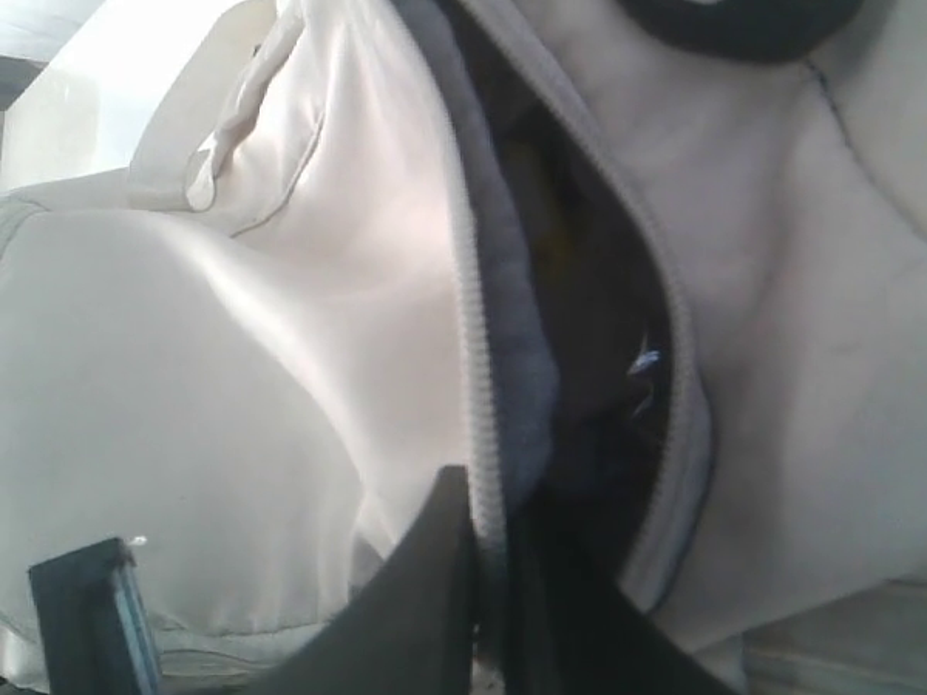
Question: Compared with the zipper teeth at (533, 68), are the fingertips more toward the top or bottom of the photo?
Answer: bottom

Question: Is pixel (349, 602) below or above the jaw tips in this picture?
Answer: below

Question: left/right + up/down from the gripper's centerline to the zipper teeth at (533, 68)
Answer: right by 0.7cm; up by 6.8cm

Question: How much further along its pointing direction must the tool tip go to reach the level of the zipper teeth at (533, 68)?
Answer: 2.5cm

